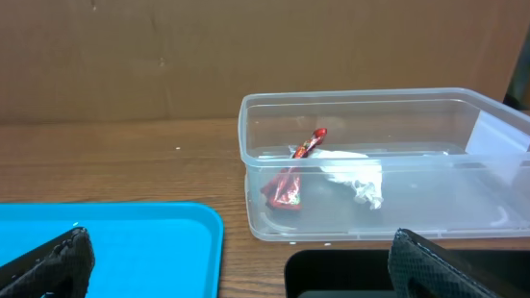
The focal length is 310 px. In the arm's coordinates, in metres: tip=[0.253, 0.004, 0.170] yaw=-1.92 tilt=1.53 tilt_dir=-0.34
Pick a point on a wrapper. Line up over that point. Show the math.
Wrapper: at (290, 185)
Where the gripper would land: below the image
Error right in the image ≈ 0.041 m
Error up in the image ≈ 0.176 m
Image right, in the arm's axes = (cos(yaw), sin(yaw)) = (cos(-1.92), sin(-1.92)) = (-0.342, -0.940)
Image up, in the arm's axes = (-sin(yaw), cos(yaw)) = (0.940, -0.342)
Move = error right × image right + error up × image up = 0.041 × (-0.342, -0.940) + 0.176 × (0.940, -0.342) = (0.151, -0.099) m
Target = tip + move = (0.253, 0.004) + (0.151, -0.099) = (0.404, -0.095) m
Length of the move = √(0.151² + (-0.099)²) = 0.181 m
Already lined up (within 0.02 m)? 0.181 ≥ 0.02, so no
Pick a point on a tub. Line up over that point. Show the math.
Tub: at (396, 213)
Where the gripper would land: below the image
Error right in the image ≈ 0.154 m
Error up in the image ≈ 0.180 m
Image right, in the arm's axes = (cos(yaw), sin(yaw)) = (cos(-1.92), sin(-1.92)) = (-0.342, -0.940)
Image up, in the arm's axes = (-sin(yaw), cos(yaw)) = (0.940, -0.342)
Move = error right × image right + error up × image up = 0.154 × (-0.342, -0.940) + 0.180 × (0.940, -0.342) = (0.117, -0.206) m
Target = tip + move = (0.253, 0.004) + (0.117, -0.206) = (0.370, -0.202) m
Length of the move = √(0.117² + (-0.206)²) = 0.237 m
Already lined up (within 0.02 m)? 0.237 ≥ 0.02, so no
